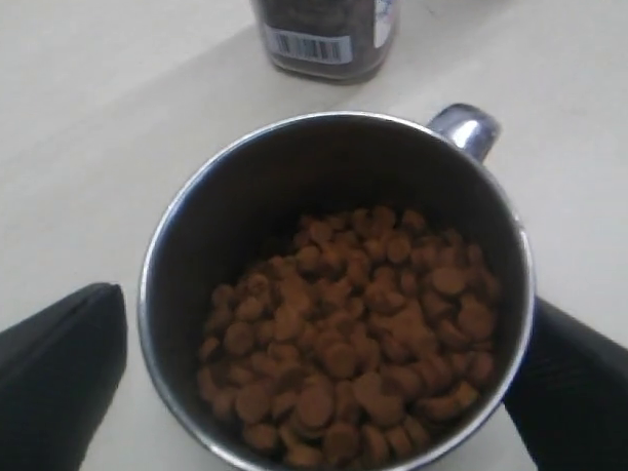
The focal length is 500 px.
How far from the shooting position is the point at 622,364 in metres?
0.089

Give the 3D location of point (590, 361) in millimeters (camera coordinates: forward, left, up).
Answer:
(91, -48, -22)

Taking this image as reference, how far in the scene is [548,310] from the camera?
0.111 metres

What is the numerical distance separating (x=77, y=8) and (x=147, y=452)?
0.229 meters

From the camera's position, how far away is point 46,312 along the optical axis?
3.71 inches

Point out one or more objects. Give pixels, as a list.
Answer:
- kibble (348,366)

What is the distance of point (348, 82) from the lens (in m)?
0.224

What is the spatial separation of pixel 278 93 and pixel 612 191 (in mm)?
140

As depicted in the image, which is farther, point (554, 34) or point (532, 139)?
point (554, 34)

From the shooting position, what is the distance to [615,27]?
0.739 ft

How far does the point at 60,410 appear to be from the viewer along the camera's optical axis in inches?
3.93

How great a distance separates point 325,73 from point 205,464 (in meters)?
0.157

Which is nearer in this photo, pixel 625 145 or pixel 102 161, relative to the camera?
pixel 625 145

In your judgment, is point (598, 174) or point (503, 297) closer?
point (503, 297)

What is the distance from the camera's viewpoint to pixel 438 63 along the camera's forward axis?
0.741 feet

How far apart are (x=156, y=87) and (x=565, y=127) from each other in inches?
7.09

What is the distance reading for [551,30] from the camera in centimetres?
22.9

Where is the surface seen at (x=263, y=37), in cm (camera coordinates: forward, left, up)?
(21.9, 2.2, 8.7)
